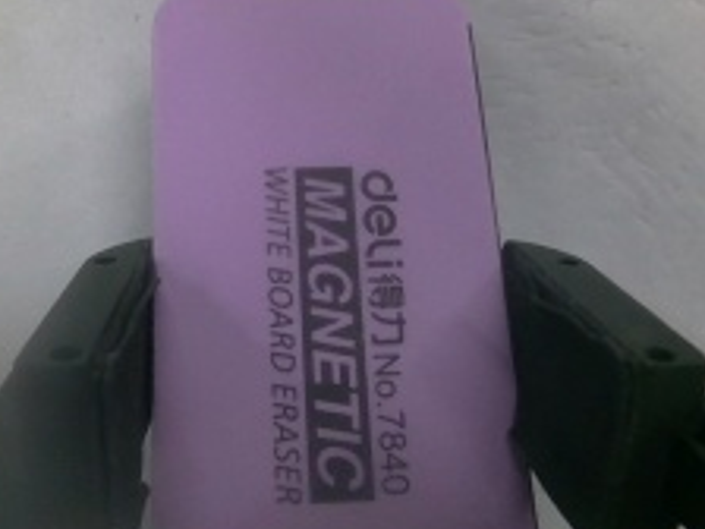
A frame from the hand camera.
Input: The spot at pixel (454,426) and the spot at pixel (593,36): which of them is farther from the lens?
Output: the spot at pixel (593,36)
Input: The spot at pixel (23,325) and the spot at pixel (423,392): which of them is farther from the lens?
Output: the spot at pixel (23,325)
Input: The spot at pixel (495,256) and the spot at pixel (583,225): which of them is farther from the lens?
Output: the spot at pixel (583,225)
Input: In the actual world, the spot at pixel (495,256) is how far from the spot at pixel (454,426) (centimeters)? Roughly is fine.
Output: approx. 2 centimetres
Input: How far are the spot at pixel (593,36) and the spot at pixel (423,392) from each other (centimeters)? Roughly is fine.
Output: approx. 10 centimetres
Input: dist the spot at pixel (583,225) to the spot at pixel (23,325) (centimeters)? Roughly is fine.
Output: approx. 11 centimetres
